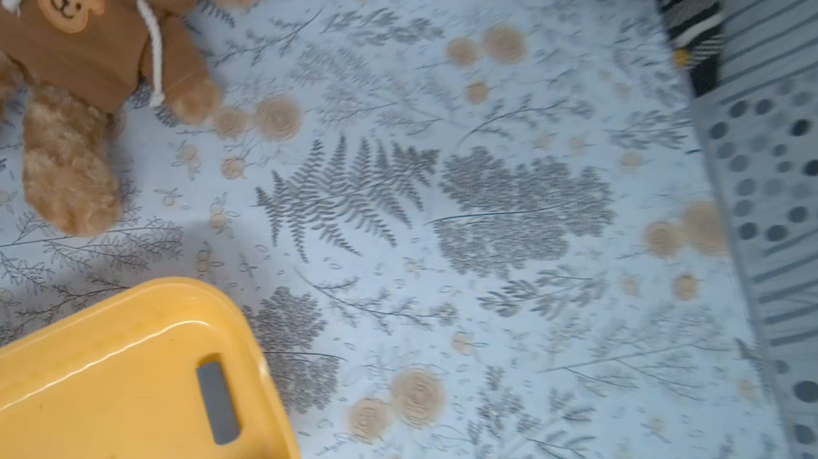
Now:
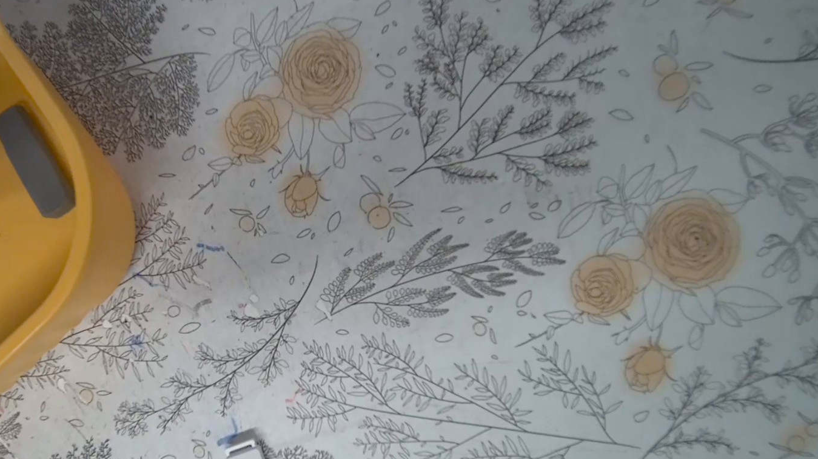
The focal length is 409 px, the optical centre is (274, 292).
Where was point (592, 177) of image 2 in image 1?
out of view
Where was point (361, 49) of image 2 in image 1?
[445, 389]
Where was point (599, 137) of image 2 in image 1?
out of view
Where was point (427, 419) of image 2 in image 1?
out of view
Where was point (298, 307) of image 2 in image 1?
out of view
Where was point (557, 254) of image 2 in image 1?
out of view
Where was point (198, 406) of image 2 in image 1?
out of view
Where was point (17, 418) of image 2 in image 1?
out of view
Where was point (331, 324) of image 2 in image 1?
out of view
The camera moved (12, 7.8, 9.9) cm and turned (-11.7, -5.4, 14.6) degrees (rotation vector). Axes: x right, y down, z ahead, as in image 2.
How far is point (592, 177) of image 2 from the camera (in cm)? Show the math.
In image 1: out of view, so can't triangulate
Depth by eye ≈ 18.6 cm
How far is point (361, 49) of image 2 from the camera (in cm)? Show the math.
In image 1: (445, 389)
Lens distortion: small, but non-square pixels can throw off triangulation
Depth by eye ≈ 19.6 cm
